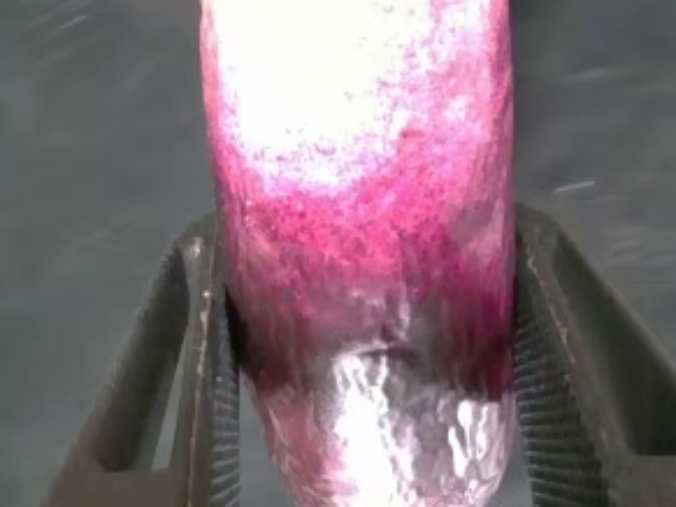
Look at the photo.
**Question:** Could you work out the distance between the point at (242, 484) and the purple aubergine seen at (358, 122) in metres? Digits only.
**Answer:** 0.170

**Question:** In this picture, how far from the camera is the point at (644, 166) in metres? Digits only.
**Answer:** 0.178

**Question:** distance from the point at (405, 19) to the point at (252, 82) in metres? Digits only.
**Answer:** 0.018

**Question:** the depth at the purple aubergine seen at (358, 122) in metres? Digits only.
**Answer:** 0.079

